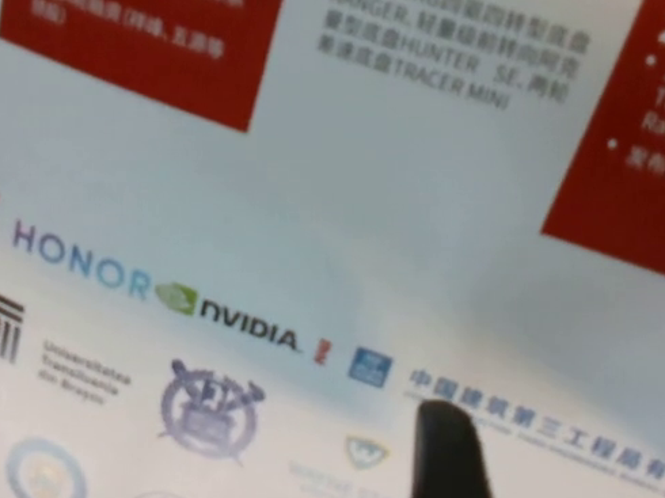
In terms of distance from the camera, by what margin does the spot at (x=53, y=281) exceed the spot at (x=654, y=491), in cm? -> 2.1
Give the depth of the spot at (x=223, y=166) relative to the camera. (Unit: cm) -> 13.9
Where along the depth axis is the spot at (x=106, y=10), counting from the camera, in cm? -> 13.8
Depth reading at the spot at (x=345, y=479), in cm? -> 15.2
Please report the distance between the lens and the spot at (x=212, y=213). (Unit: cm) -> 14.2
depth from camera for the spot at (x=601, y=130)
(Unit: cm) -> 12.3
